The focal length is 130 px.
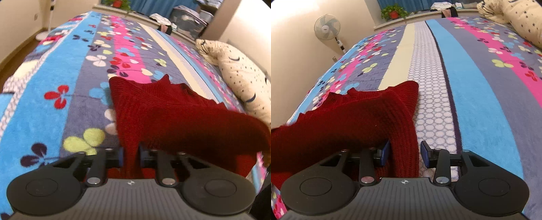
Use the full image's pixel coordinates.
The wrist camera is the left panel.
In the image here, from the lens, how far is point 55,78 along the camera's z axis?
0.787 feet

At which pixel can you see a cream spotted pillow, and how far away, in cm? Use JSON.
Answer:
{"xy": [238, 75], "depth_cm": 88.8}

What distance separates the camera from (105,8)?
1.36m

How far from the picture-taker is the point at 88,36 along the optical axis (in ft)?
1.53

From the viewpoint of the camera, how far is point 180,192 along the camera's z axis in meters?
0.05

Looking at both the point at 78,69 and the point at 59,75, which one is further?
the point at 78,69

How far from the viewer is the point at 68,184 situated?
0.166 feet

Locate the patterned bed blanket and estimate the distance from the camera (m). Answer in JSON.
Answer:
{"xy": [58, 101], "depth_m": 0.209}

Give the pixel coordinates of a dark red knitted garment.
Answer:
(169, 115)

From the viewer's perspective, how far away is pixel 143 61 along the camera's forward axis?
0.48 metres

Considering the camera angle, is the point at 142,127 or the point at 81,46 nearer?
the point at 142,127

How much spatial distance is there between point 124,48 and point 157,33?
32.84 inches

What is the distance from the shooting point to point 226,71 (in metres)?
1.01

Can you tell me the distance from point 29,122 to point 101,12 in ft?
6.35

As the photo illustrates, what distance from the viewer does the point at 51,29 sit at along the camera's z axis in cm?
129.4

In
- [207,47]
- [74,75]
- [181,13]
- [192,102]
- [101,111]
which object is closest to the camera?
[101,111]

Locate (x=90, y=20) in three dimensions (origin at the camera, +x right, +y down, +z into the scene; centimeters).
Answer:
(-30.0, -60.9, 66.5)

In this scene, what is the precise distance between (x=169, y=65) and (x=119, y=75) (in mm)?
318

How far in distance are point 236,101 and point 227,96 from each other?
0.20 meters

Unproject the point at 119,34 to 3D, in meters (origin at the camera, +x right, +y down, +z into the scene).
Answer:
(-0.089, -0.439, 0.638)
